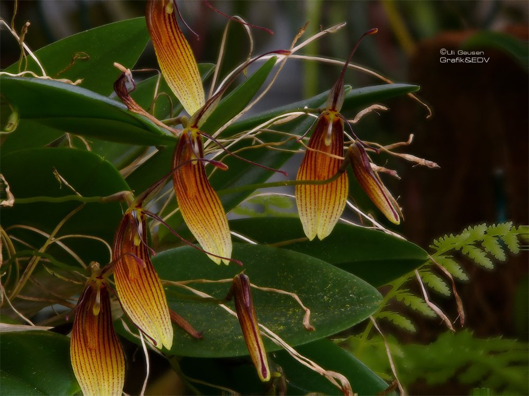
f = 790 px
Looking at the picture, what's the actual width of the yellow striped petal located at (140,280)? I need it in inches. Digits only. 0.3
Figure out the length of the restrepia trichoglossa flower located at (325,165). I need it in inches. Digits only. 1.5
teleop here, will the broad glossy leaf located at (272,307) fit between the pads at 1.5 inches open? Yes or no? Yes
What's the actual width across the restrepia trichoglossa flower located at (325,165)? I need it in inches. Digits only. 0.3
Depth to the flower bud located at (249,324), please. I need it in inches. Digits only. 5.2
